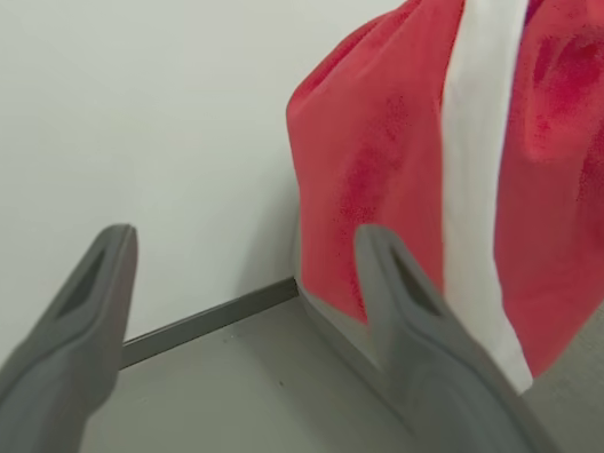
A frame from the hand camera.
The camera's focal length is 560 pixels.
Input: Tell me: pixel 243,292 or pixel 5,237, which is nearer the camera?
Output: Pixel 5,237.
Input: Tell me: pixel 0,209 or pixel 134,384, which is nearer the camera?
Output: Pixel 0,209.
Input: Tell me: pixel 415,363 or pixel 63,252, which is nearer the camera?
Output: Pixel 415,363.
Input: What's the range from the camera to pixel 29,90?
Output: Approx. 47.7 centimeters.
